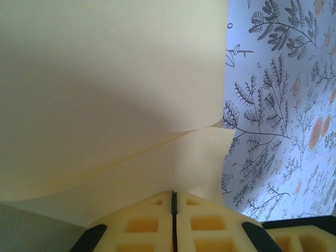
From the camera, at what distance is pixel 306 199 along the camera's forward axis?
0.29 m

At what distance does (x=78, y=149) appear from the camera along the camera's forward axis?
0.06 m

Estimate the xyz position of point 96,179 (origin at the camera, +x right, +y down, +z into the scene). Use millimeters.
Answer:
(-24, 17, 67)

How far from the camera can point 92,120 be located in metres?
0.06

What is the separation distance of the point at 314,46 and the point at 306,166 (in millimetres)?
144

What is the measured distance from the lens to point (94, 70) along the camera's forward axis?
0.06 metres

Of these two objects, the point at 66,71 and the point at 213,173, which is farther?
the point at 213,173

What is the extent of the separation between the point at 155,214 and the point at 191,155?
0.113 feet

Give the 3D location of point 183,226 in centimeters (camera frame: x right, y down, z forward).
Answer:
(0.4, 3.0, 6.2)

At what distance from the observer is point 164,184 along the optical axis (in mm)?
89

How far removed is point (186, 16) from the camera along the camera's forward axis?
0.249ft

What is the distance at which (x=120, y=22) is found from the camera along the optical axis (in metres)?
0.06

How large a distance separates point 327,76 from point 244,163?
160 mm

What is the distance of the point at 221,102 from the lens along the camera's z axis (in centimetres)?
10.2

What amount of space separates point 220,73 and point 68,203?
3.20 inches

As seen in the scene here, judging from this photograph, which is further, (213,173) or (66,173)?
(213,173)

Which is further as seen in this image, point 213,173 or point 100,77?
point 213,173
